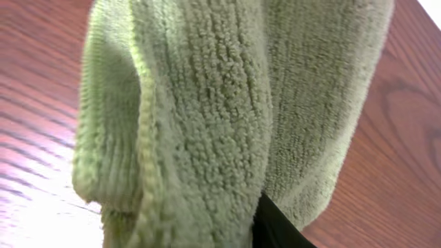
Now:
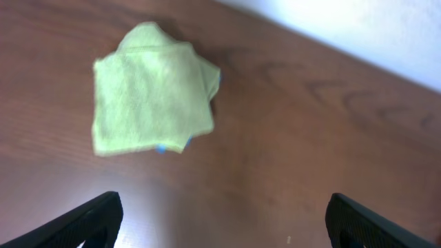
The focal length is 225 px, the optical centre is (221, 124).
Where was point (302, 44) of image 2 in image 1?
out of view
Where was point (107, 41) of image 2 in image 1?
out of view
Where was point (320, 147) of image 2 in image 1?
[407, 224]
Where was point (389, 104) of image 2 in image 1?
out of view
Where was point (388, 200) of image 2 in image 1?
out of view
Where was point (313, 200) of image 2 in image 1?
out of view
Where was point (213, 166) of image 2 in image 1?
hidden
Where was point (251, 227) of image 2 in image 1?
out of view
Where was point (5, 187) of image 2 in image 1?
out of view
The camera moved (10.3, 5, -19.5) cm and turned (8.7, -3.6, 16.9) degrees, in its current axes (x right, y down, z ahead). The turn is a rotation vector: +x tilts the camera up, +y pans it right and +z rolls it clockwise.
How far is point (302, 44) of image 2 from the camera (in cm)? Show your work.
Same point in image 1: out of view, so can't triangulate
Depth: about 47.0 cm
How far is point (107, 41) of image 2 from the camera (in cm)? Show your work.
Same point in image 1: out of view, so can't triangulate
Depth: about 37.3 cm
